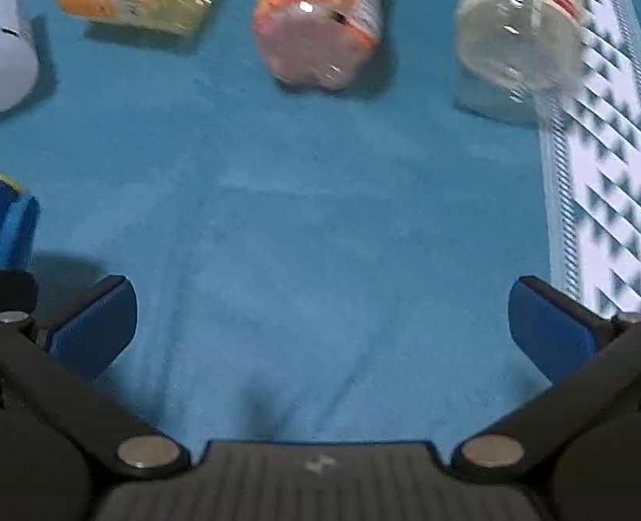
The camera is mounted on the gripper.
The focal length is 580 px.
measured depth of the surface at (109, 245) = 27.6cm
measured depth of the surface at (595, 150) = 26.3cm
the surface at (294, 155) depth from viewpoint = 28.1cm
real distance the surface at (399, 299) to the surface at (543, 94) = 12.0cm
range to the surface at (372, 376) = 24.2cm
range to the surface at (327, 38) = 25.4cm
